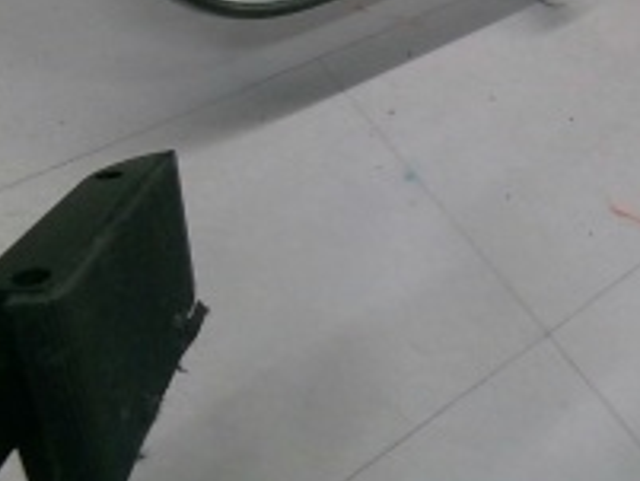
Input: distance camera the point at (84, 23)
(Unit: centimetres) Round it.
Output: 19
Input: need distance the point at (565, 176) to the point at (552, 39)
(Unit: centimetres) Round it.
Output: 5
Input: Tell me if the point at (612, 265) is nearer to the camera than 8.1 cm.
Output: no
